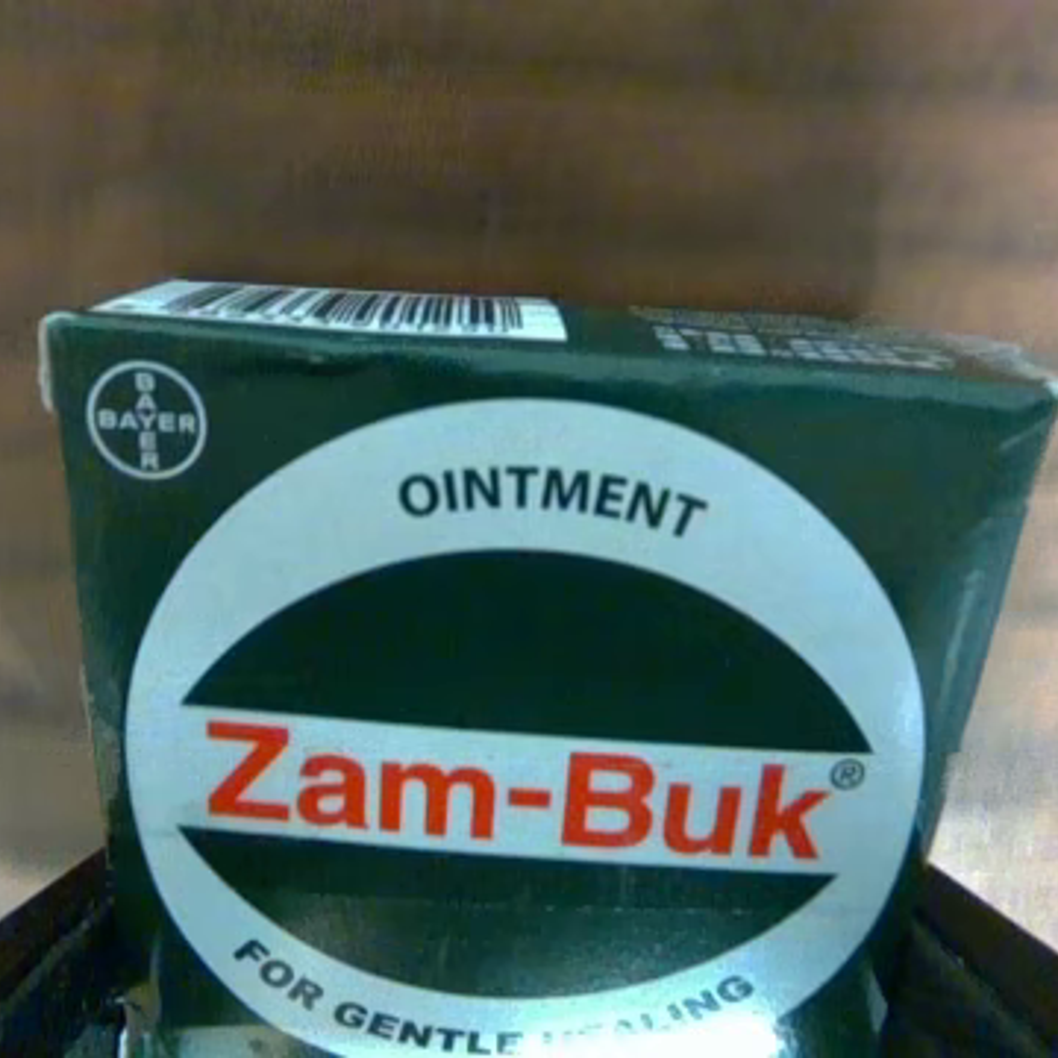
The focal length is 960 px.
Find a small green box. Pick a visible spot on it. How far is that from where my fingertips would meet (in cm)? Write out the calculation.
Where the fingertips would meet: at (469, 869), depth ≈ 9.5 cm
Small green box: at (545, 562), depth ≈ 6.0 cm
Forward = object depth - fingertip depth = 6.0 - 9.5 = -3.5 cm
Right of the fingertips ≈ 0.5 cm
Down from the fingertips ≈ -3.2 cm
Total distance = sqrt(forward^2 + right^2 + down^2) = sqrt((-3.5)^2 + 0.5^2 + (-3.2)^2) = 4.8 cm
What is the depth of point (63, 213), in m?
0.086
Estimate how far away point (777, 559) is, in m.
0.061
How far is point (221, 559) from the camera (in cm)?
6.0
